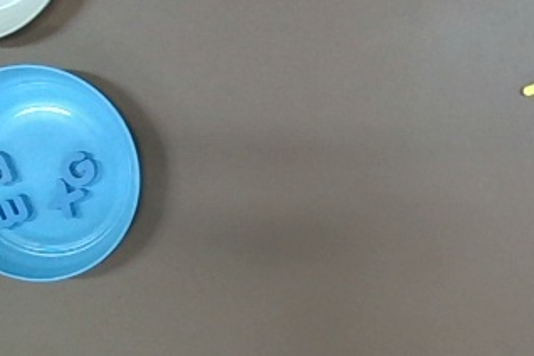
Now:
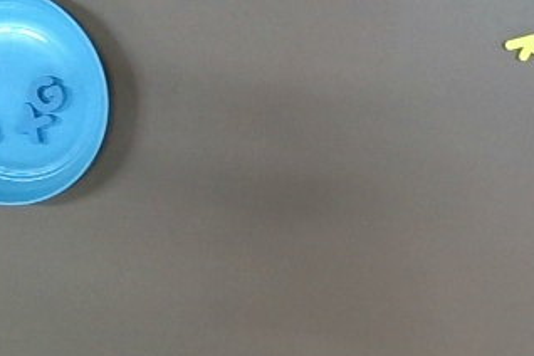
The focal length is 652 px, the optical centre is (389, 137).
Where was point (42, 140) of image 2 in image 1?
[76, 214]
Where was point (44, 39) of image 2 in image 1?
[73, 115]
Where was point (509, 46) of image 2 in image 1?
[527, 91]
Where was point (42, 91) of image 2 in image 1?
[74, 166]
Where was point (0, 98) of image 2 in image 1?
[33, 175]
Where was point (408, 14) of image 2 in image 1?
[427, 67]
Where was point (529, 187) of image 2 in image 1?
out of view
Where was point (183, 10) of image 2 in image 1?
[208, 79]
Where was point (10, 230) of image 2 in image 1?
[47, 306]
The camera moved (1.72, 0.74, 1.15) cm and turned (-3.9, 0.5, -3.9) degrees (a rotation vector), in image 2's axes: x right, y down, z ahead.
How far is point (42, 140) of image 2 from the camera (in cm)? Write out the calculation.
Match in image 1: (76, 214)
Lens distortion: small
Without the rotation = (76, 214) rotated by (3.9, -0.5, 3.9) degrees = (67, 148)
Parallax in x = 67 - 42 = 25 px
Pixels from centre = 67 - 389 = -322 px
Depth = (focal length · move right - pixels from centre · move ahead) / parallax = (652 · 1.72 - (-322) · 1.15) / 25 = (1121.44 - (-370.3)) / 25 = 1491.74 / 25 = 59.7 cm
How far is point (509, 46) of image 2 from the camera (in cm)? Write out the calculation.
Match in image 1: (527, 91)
Lens distortion: small
Without the rotation = (527, 91) rotated by (3.9, -0.5, 3.9) degrees = (526, 56)
Parallax in x = 526 - 509 = 17 px
Pixels from centre = 526 - 389 = 137 px
Depth = (focal length · move right - pixels from centre · move ahead) / parallax = (652 · 1.72 - 137 · 1.15) / 17 = (1121.44 - 157.55) / 17 = 963.89 / 17 = 56.7 cm
